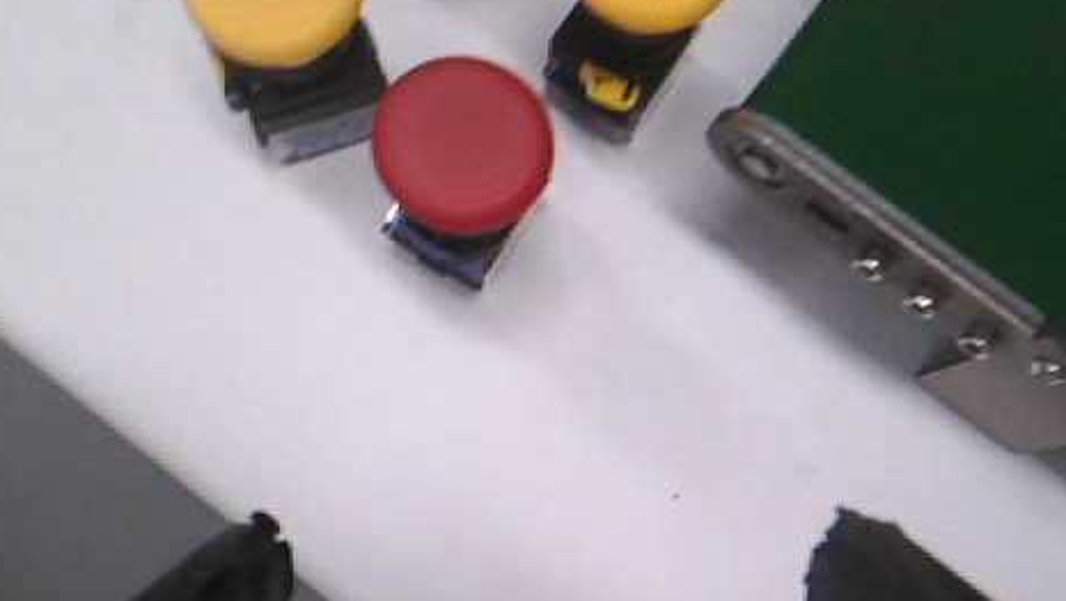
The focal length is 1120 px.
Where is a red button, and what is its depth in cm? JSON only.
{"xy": [459, 134], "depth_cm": 23.2}
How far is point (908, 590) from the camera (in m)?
0.100
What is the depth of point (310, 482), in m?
0.289
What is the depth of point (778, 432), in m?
0.301
